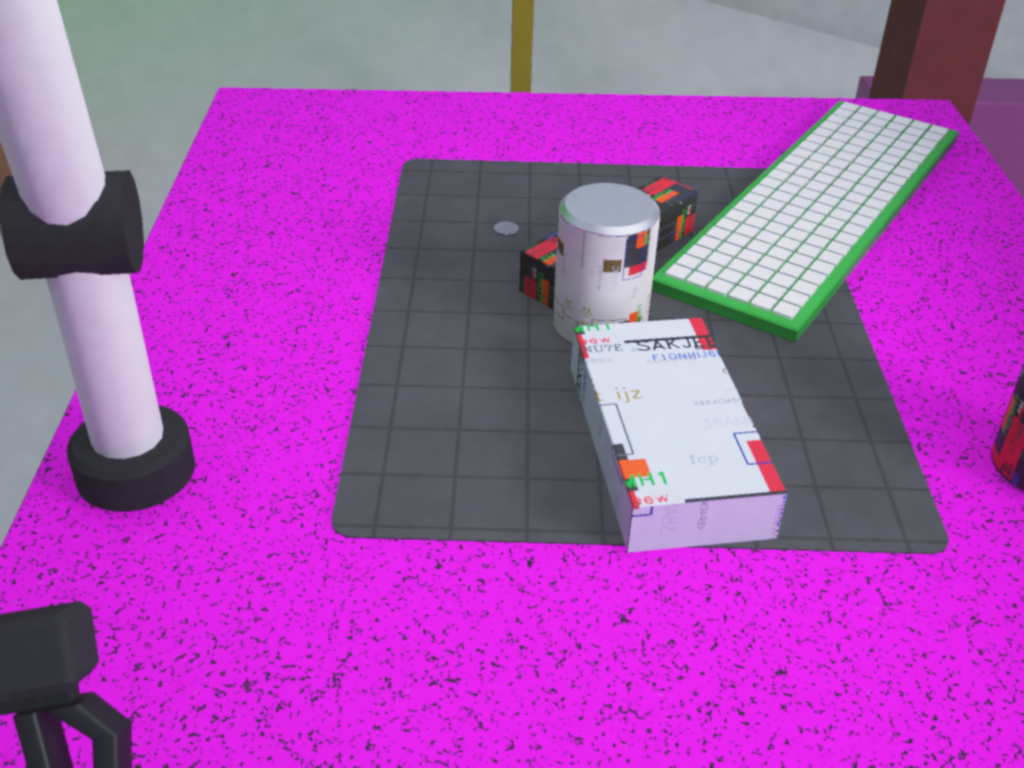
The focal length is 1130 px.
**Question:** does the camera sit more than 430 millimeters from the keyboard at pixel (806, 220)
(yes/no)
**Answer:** yes

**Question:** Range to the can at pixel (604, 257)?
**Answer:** That's 812 millimeters.

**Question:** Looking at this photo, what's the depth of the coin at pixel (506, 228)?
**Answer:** The coin at pixel (506, 228) sits about 1008 millimeters away.

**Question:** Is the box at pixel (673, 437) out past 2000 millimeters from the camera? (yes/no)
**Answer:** no

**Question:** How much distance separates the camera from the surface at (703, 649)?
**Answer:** Somewhere near 647 millimeters.

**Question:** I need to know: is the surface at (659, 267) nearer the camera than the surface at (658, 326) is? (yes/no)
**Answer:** no

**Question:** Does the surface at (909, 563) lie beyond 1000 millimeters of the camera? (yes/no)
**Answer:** no

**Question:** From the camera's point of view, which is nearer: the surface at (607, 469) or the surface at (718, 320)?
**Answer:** The surface at (607, 469) is nearer the lens.

